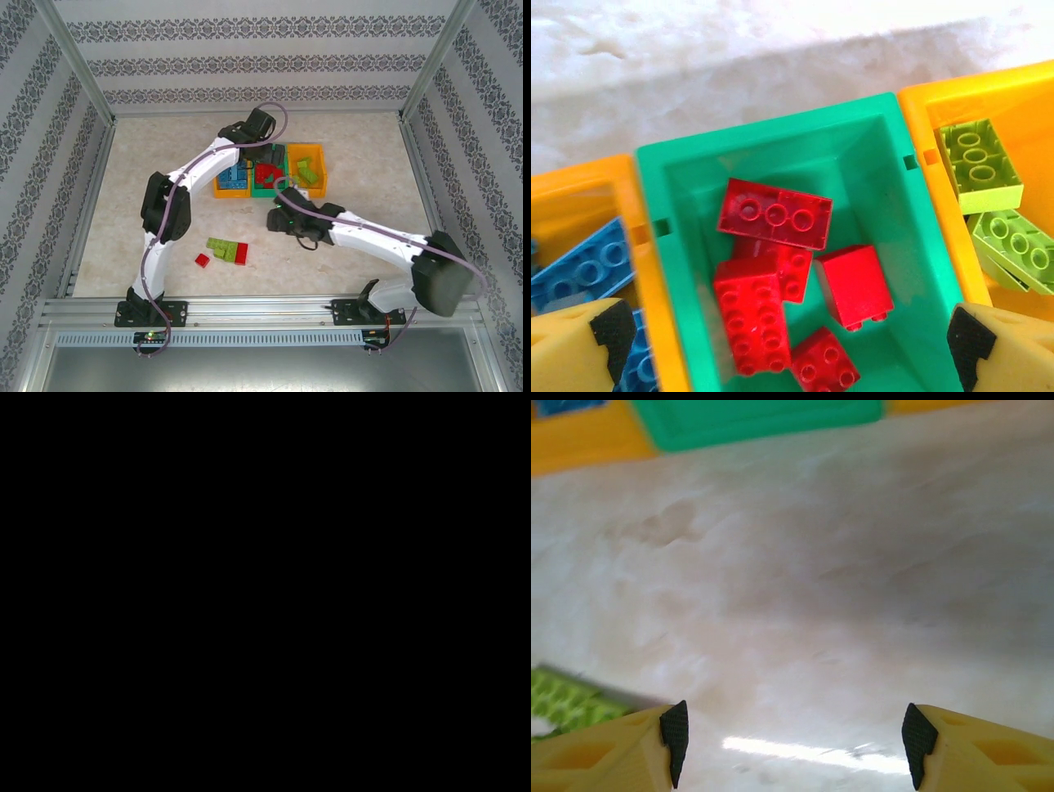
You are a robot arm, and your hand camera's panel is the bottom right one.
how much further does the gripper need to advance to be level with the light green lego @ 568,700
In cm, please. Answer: 9.8 centimetres
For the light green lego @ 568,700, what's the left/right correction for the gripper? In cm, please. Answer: 15.4 centimetres to the left
